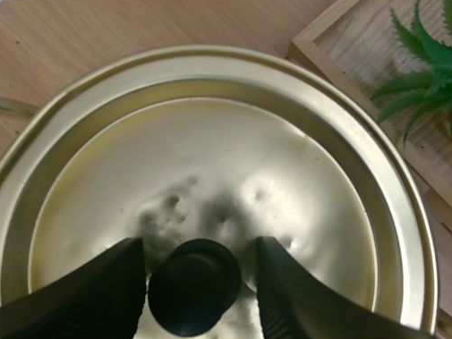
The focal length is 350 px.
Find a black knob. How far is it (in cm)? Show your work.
Location: (194, 285)
Endpoints: (159, 323), (230, 252)
Size in the image = √((230 − 159)² + (323 − 252)²) = 100 px
Physical size ≈ 3.4 cm
Depth = focal length × physical size ÷ size in the image = 350 × 3.4 ÷ 100 = 11.9 cm
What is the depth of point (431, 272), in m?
0.124
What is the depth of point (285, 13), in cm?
20.8
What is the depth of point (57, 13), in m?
0.212
